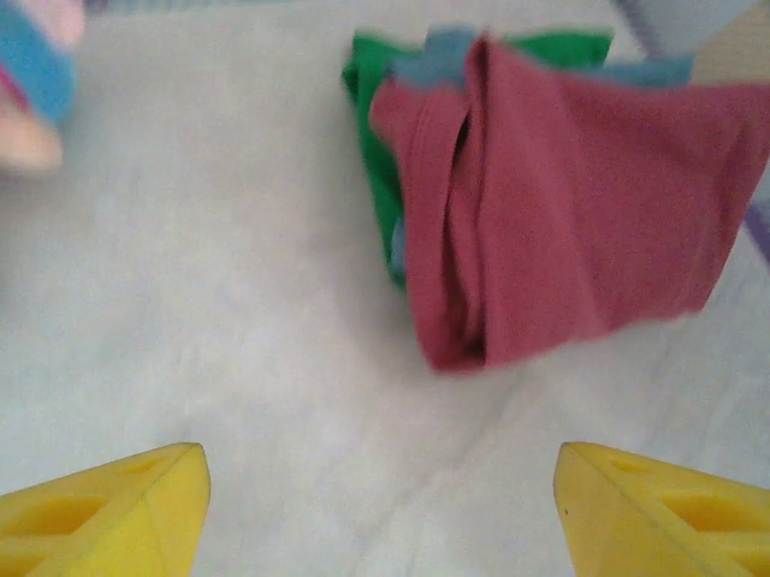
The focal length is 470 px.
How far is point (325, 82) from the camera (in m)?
0.33
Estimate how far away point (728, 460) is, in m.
0.36
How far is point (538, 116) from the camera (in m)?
0.23
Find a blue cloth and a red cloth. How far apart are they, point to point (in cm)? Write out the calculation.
Blue cloth: at (439, 65), depth ~ 24.8 cm
Red cloth: at (575, 215), depth ~ 26.1 cm
Difference in the image plane ~ 10.9 cm
Depth difference = 26.1 - 24.8 = 1.3 cm
Straight-line distance = sqrt(difference in the image plane**2 + depth difference**2) = sqrt(10.9**2 + 1.3**2) = 11.0 cm
